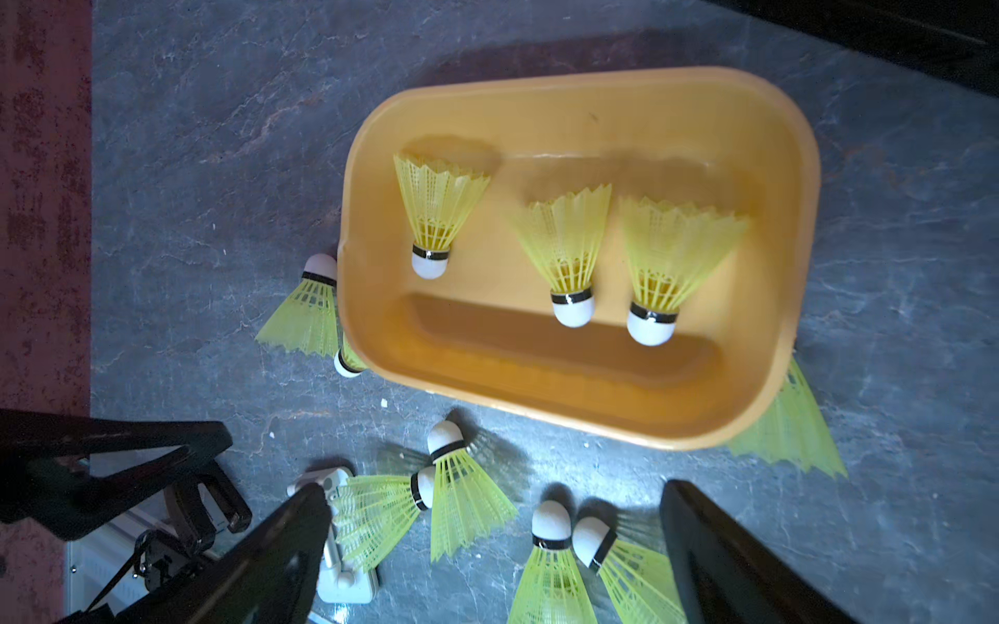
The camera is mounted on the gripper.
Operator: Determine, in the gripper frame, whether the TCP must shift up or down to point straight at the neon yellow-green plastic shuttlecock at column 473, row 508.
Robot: down
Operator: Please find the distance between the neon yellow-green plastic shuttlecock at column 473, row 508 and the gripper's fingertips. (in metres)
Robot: roughly 0.153 metres
